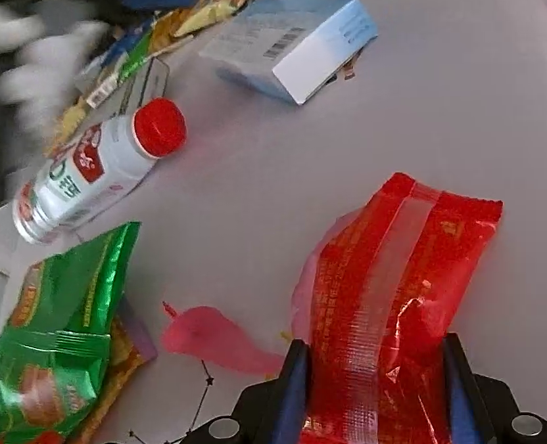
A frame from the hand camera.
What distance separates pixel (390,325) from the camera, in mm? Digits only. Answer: 109
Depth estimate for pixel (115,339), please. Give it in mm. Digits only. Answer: 200
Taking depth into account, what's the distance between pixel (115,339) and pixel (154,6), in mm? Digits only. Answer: 212
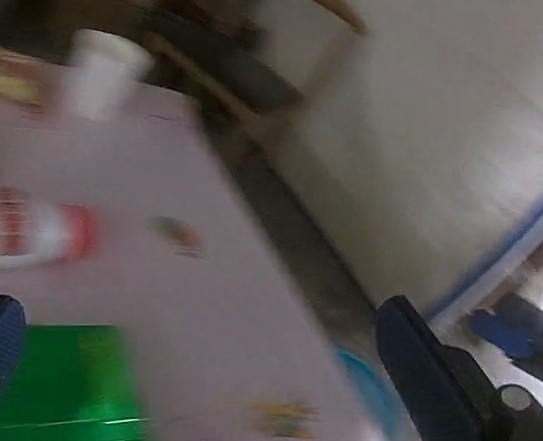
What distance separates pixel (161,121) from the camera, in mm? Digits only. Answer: 581
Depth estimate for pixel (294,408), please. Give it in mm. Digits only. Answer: 355
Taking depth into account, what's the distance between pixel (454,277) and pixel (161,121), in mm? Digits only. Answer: 1083
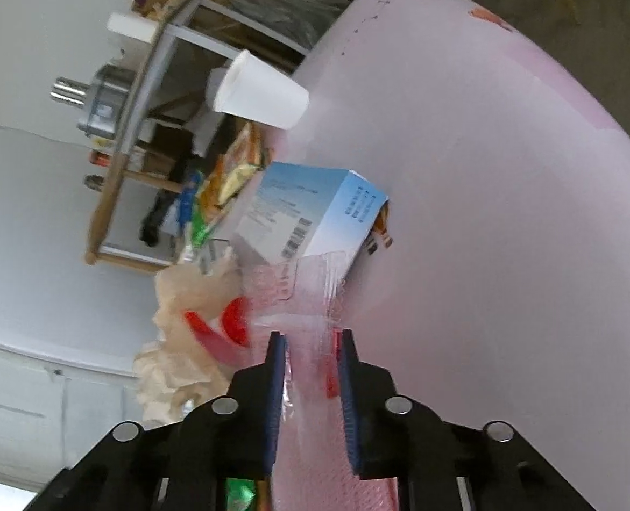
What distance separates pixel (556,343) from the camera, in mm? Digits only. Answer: 98
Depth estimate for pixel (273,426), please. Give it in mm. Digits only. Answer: 75
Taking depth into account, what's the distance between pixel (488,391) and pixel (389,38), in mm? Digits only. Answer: 274
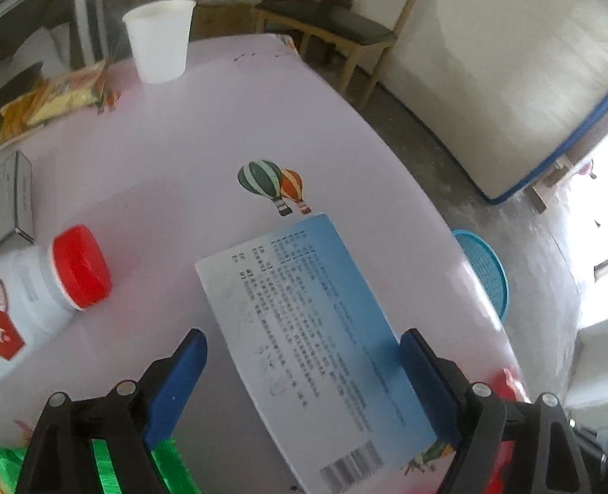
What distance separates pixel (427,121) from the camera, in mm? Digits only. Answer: 1088
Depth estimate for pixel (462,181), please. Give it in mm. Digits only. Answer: 1012
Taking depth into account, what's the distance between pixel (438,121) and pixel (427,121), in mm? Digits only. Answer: 63
